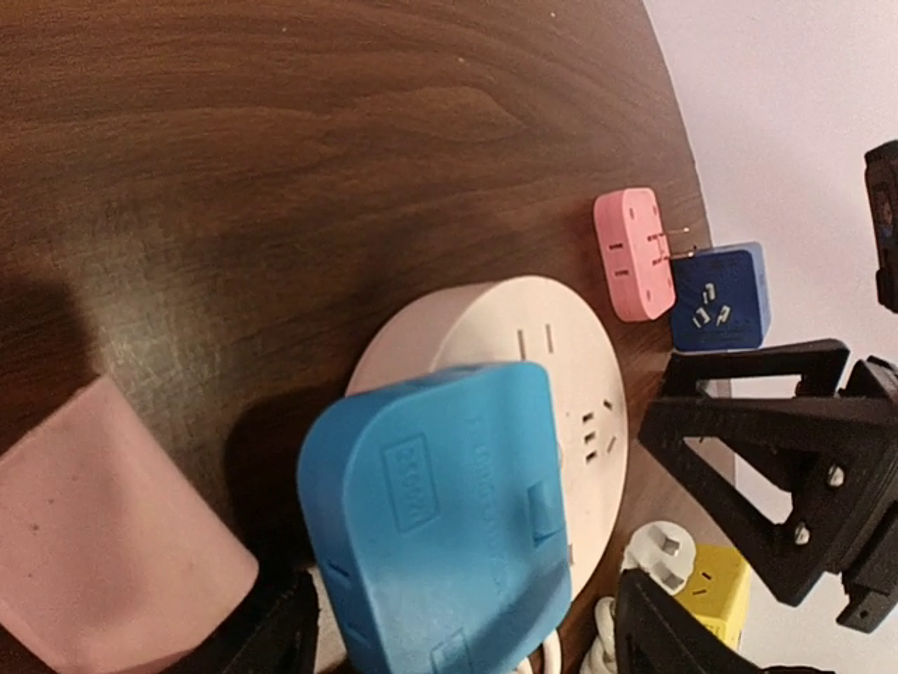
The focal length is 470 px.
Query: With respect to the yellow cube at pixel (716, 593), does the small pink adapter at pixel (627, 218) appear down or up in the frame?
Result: up
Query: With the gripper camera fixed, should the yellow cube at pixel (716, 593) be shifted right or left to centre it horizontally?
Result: left
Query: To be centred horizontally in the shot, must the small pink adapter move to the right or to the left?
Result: left
